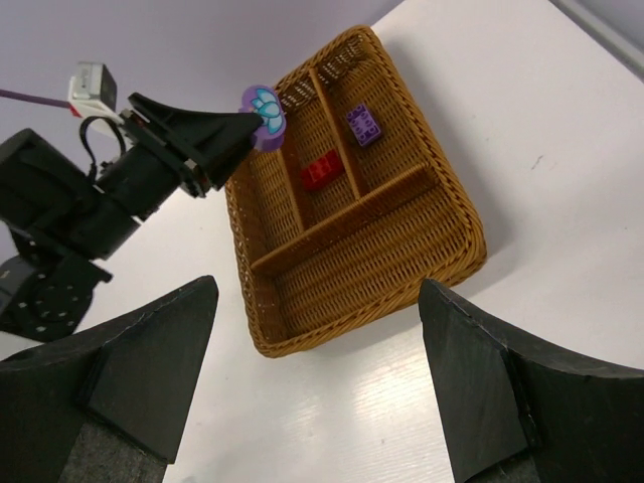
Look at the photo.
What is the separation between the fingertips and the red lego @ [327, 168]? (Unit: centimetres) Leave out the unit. 41.3
